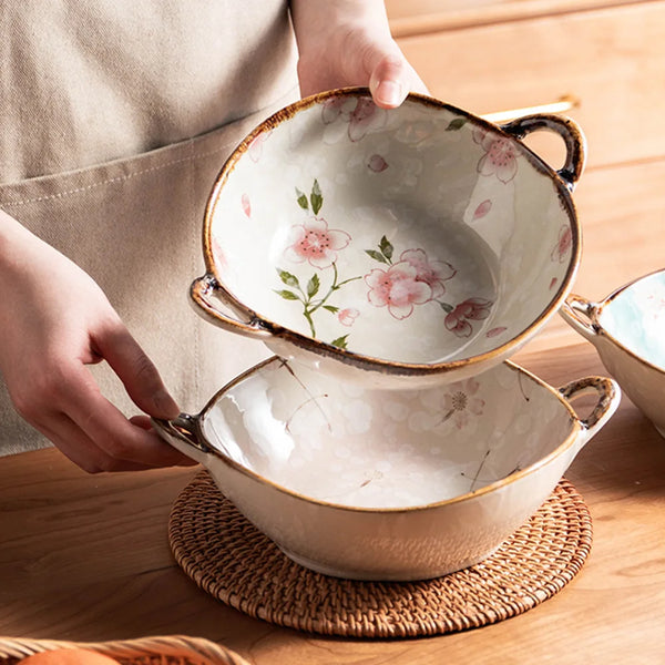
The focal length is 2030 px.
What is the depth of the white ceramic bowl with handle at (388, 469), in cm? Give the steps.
Edges: (151, 422), (598, 431)
Actual span ≈ 24.3 cm
Span in the image = √((598 - 151)² + (431 - 422)²) = 447 px
Depth = focal length × actual span / span in the image = 2030 × 24.3 / 447 = 110.4 cm
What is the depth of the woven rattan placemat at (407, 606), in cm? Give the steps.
Edges: (167, 537), (591, 551)
Actual span ≈ 21.6 cm
Span in the image = √((591 - 167)² + (551 - 537)²) = 424 px
Depth = focal length × actual span / span in the image = 2030 × 21.6 / 424 = 103.4 cm
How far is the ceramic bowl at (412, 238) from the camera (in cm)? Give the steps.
Edges: (202, 238), (581, 238)
Actual span ≈ 21.0 cm
Span in the image = 581 - 202 = 379 px
Depth = focal length × actual span / span in the image = 2030 × 21.0 / 379 = 112.5 cm
